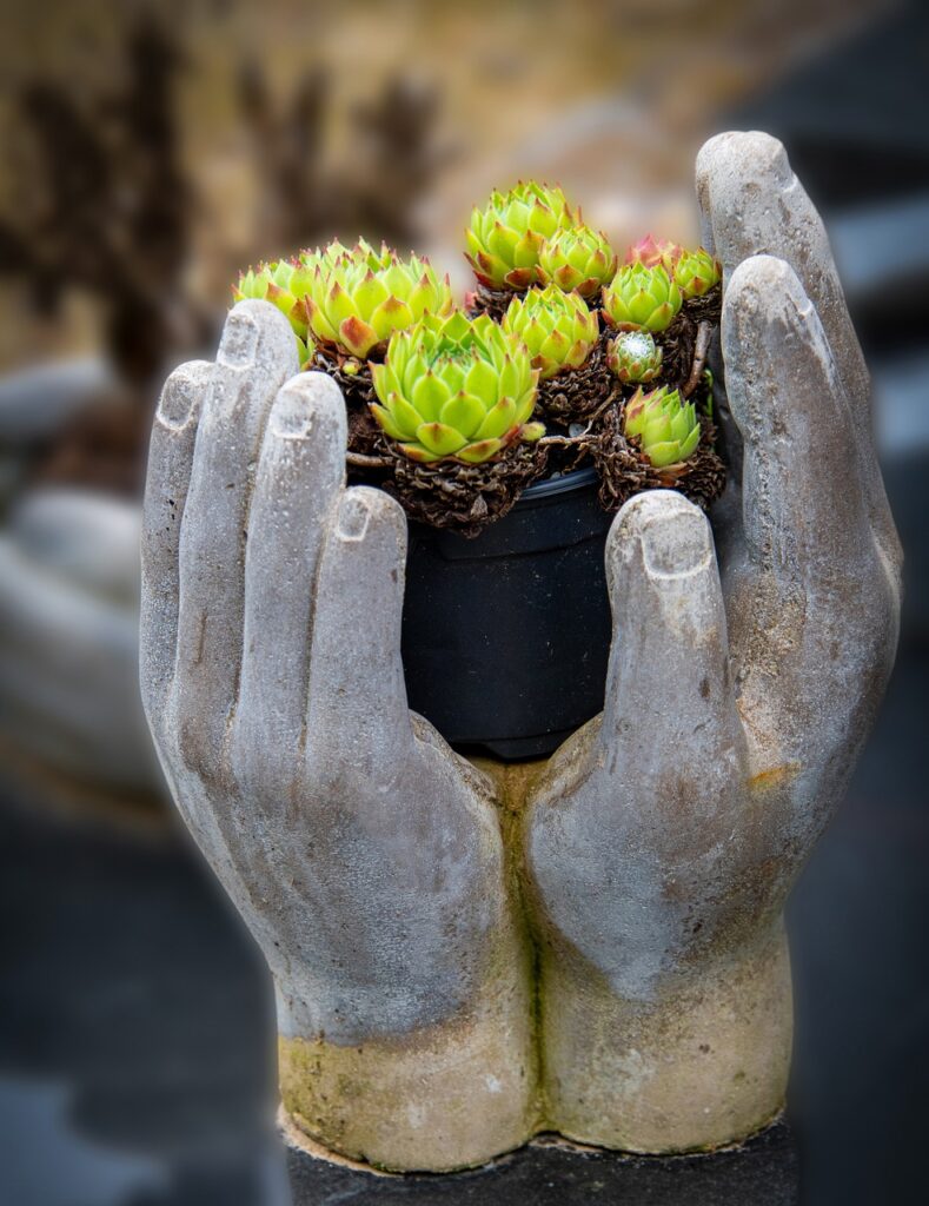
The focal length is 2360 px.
[request] how long the concrete hand sculpture is? [millimetres] Roughly is fine. Don't use digits.
[reply] two hundred ninety-four millimetres
[request] dist the succulent rosette at 456,390 to the concrete hand sculpture at 589,822? [millimetres] Roughly is fine. Don't use digits.
[reply] one hundred twenty-two millimetres
[request] Grasp planning: width of the succulent rosette at 456,390? [millimetres] Roughly is fine. Don't use digits.
[reply] forty-one millimetres
[request] Give your best guess for how wide the black plastic pot is. [millimetres] Roughly is fine. Don't use digits.
[reply] seventy-seven millimetres
[request] Quick one: is the concrete hand sculpture under 400 millimetres wide? Yes or no?
[reply] yes
